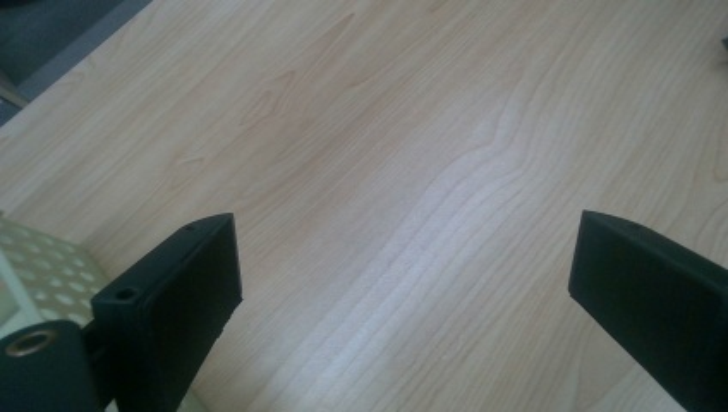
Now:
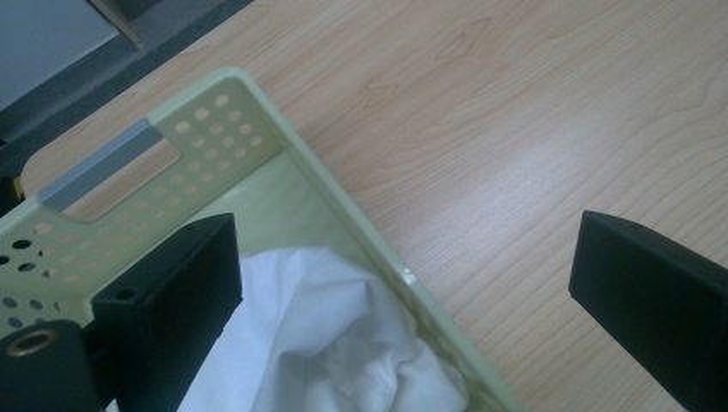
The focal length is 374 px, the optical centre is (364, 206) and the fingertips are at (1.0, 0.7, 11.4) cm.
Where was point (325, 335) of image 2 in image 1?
out of view
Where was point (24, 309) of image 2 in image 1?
out of view
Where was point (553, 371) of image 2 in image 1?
out of view
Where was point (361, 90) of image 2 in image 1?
[167, 168]
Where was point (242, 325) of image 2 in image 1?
out of view
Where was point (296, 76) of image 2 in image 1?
[100, 162]
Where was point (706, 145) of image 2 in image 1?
[498, 183]
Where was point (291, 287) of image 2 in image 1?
out of view
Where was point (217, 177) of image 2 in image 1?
out of view
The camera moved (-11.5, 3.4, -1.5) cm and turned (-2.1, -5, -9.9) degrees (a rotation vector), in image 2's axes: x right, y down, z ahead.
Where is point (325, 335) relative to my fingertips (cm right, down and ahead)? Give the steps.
In image 1: out of view, so can't triangulate
Estimated depth ≈ 22.3 cm
Right of the camera = (x − centre x) × depth / focal length = (325 − 364) × 22.3 / 374 = -2.3 cm
Down from the camera = (y − centre y) × depth / focal length = (335 − 206) × 22.3 / 374 = 7.7 cm
From the fingertips = (right, down, depth) − fingertips = (-2.3, 7.7, 22.3) − (1.0, 0.7, 11.4) = (-3.3, 7.0, 10.9) cm
Would the fingertips close on that exact spot? no
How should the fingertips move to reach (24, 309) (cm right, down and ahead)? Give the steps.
In image 1: out of view, so can't triangulate
Estimated depth ≈ 23.7 cm
Right of the camera ≈ -21.8 cm
Down from the camera ≈ 6.6 cm
From the fingertips = (right, down, depth) − fingertips = (-21.8, 6.6, 23.7) − (1.0, 0.7, 11.4) = (-22.8, 5.9, 12.3) cm
Would the fingertips close on that exact spot? no
